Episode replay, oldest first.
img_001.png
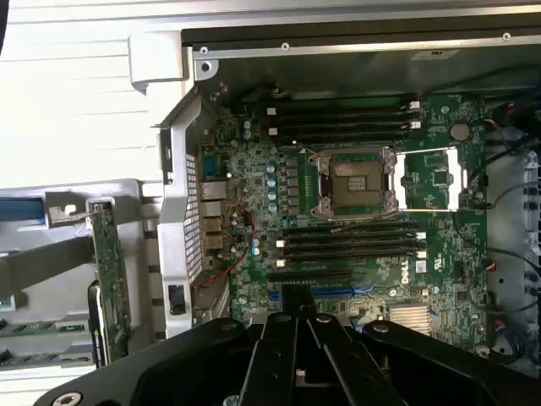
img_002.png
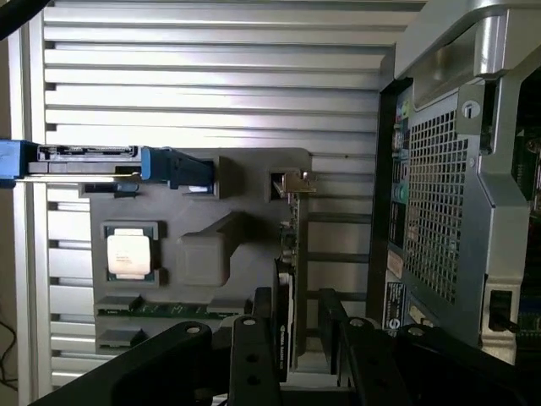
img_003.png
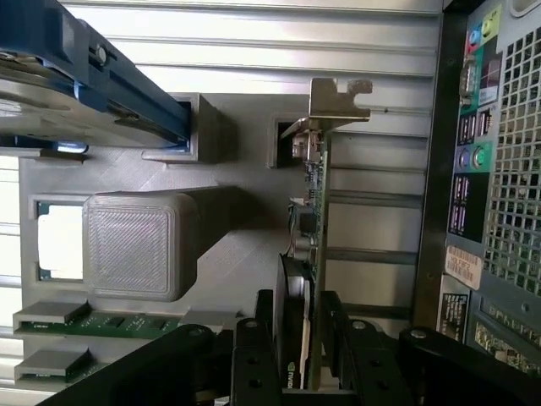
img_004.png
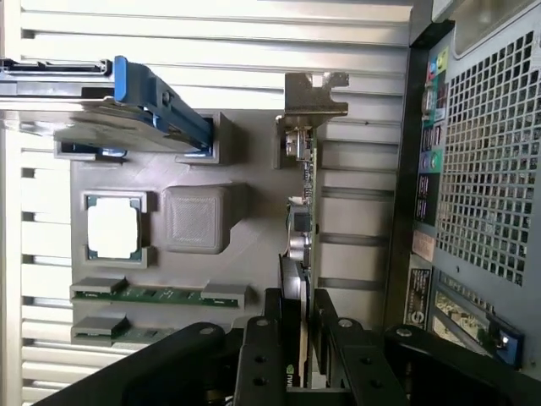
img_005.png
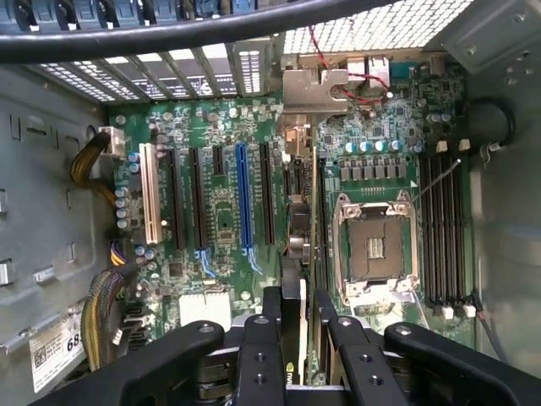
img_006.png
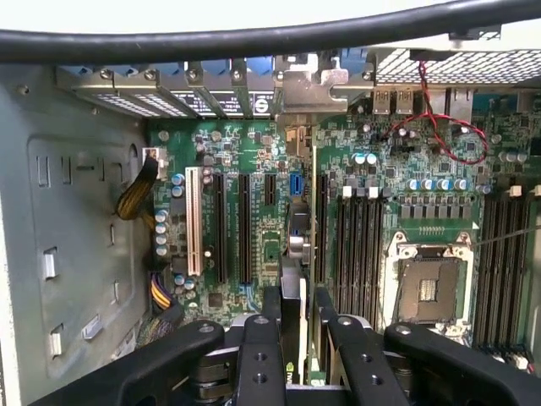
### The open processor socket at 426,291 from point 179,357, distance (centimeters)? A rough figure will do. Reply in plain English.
Best guess: 25 centimeters.

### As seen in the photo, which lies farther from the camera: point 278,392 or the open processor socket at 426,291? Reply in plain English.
It's the open processor socket at 426,291.

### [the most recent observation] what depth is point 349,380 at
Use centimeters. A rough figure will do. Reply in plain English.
8 centimeters from the camera.

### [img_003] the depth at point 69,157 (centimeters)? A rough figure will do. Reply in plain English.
Maybe 22 centimeters.

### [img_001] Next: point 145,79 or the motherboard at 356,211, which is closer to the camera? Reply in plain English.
Point 145,79, I think.

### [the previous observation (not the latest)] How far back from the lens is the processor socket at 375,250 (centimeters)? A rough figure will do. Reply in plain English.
It's roughly 30 centimeters from the lens.

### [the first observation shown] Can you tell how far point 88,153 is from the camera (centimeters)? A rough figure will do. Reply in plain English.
Roughly 38 centimeters from the viewpoint.

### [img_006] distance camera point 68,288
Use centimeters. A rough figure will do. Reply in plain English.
Estimated at 17 centimeters.

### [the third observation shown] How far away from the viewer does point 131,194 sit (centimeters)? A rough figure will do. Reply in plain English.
It's about 9 centimeters away.

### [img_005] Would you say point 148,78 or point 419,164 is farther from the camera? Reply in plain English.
That would be point 419,164.

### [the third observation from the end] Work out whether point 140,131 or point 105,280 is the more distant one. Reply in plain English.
I'd go with point 105,280.

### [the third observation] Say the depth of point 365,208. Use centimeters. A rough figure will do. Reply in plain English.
Somewhere near 23 centimeters.

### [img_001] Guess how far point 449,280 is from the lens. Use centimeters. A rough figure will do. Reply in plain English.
Roughly 36 centimeters.

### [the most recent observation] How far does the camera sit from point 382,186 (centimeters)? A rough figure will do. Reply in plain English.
27 centimeters.

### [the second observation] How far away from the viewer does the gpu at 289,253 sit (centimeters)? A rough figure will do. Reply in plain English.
I'd say 26 centimeters.

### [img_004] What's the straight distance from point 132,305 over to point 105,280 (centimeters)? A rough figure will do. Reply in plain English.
Best guess: 3 centimeters.

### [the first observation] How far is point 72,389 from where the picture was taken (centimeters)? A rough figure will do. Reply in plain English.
It's about 7 centimeters away.

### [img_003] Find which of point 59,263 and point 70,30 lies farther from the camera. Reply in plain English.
Point 59,263 is more distant.

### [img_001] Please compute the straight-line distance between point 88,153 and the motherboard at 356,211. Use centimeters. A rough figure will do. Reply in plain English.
They're about 31 centimeters apart.

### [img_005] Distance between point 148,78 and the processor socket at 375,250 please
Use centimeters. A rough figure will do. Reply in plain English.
23 centimeters

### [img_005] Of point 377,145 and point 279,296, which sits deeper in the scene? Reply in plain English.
That would be point 377,145.

